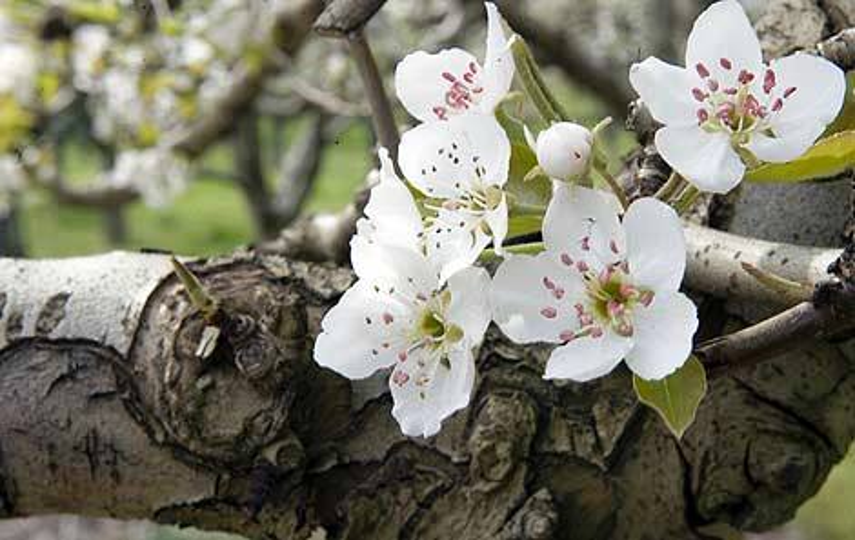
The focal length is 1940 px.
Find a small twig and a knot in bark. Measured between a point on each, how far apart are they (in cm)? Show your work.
Small twig: pixel (375, 93), depth ≈ 40.9 cm
Knot in bark: pixel (233, 370), depth ≈ 38.0 cm
Offset in the image plane ≈ 6.3 cm
Depth offset = 40.9 - 38.0 = 2.9 cm
Distance = √(offset in the image plane² + depth offset²) = √(6.3² + 2.9²) = 6.9 cm
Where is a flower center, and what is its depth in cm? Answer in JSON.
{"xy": [599, 300], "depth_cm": 31.5}
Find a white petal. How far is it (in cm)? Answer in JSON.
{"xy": [455, 155], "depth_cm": 31.6}
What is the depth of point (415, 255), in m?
0.314
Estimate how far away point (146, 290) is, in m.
0.400
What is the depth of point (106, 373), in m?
0.396
